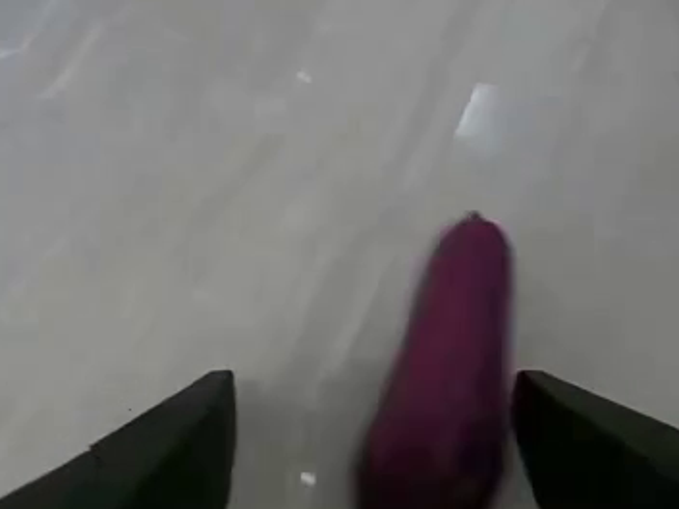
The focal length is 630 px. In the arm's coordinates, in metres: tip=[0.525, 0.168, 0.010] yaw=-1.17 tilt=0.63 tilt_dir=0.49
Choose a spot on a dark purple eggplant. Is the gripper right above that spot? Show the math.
Dark purple eggplant: pixel (442, 401)
Spot straight below the gripper: (379, 410)
Error right in the image ≈ 0.010 m
Error up in the image ≈ 0.000 m
Image right, in the arm's axes = (cos(yaw), sin(yaw)) = (cos(-1.17), sin(-1.17)) = (0.390, -0.921)
Image up, in the arm's axes = (-sin(yaw), cos(yaw)) = (0.921, 0.390)
Move = error right * image right + error up * image up = 0.010 * (0.390, -0.921) + 0.000 * (0.921, 0.390) = (0.004, -0.009) m
Target = tip + move = (0.525, 0.168) + (0.004, -0.009) = (0.529, 0.159) m
Distance to move = sqrt(0.004^2 + (-0.009)^2) = 0.010 m
Lined up (within 0.02 m)? 0.010 < 0.02, so yes
